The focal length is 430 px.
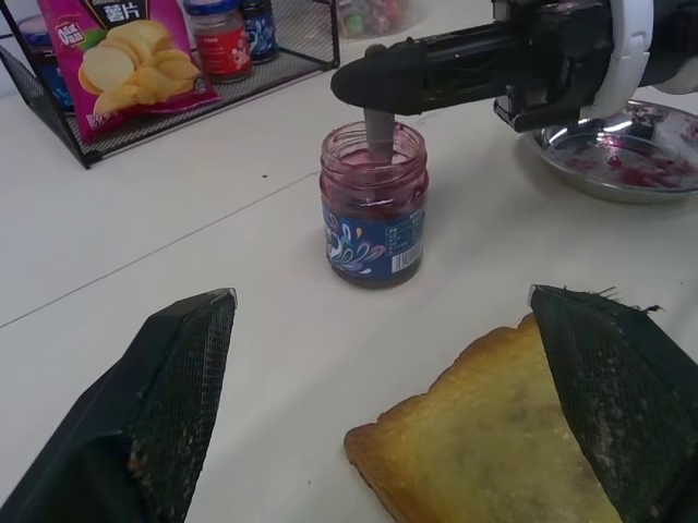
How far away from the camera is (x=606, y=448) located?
0.074 meters

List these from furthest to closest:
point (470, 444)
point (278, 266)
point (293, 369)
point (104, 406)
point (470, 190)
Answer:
point (470, 190), point (278, 266), point (293, 369), point (470, 444), point (104, 406)

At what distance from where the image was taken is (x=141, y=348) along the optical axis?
0.069 m

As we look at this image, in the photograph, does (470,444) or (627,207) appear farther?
(627,207)

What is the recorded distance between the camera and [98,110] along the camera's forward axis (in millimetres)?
374

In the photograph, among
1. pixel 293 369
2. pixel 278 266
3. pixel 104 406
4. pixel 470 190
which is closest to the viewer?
pixel 104 406

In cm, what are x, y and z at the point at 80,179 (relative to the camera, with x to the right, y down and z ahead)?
(-22.2, -7.1, 35.3)

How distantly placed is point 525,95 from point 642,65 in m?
0.045

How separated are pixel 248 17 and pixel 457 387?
469mm

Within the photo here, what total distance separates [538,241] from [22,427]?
0.290 m

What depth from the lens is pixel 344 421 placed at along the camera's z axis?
0.618 ft

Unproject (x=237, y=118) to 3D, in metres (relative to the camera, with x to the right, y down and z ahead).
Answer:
(-0.108, -0.143, 0.420)

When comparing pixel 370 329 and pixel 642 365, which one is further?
pixel 370 329

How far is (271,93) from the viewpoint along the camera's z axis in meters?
0.459

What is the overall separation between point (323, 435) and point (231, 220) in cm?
17.1

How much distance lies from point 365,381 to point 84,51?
1.141 ft

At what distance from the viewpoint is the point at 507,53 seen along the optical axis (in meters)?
0.178

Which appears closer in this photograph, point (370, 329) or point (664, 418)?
point (664, 418)

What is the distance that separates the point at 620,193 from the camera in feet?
0.903

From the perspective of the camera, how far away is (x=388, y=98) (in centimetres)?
18.7

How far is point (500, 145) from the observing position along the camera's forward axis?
1.151 ft

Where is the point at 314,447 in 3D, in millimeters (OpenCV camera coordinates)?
(-14, 77, 180)

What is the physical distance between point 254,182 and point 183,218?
0.061 metres
